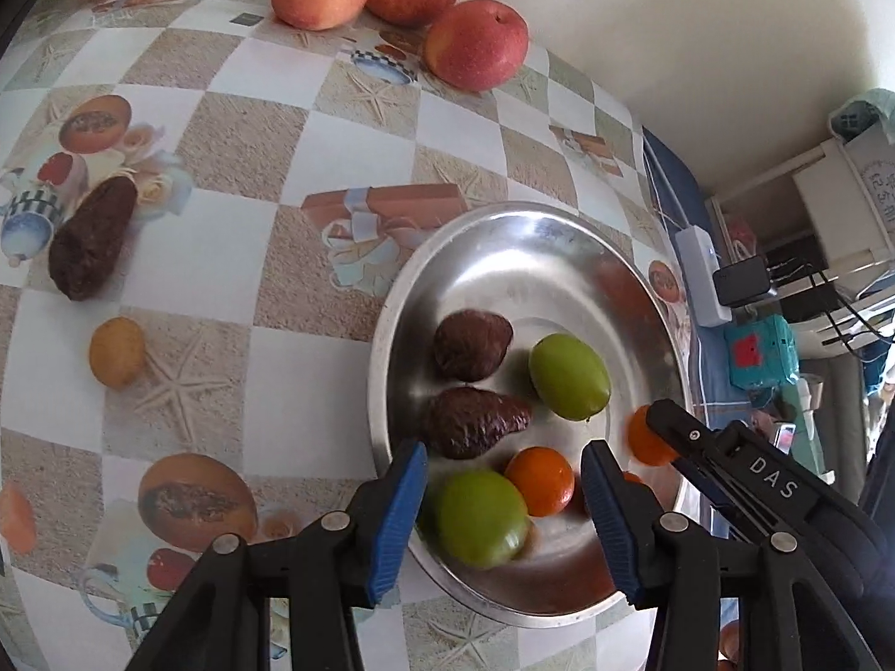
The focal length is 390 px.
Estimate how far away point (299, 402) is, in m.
0.148
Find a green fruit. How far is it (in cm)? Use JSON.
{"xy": [568, 375], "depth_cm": 20.3}
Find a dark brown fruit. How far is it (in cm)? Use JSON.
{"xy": [470, 341], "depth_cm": 17.6}
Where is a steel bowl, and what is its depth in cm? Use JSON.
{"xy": [533, 264], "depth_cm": 23.9}
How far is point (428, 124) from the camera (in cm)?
21.9
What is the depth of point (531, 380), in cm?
22.6
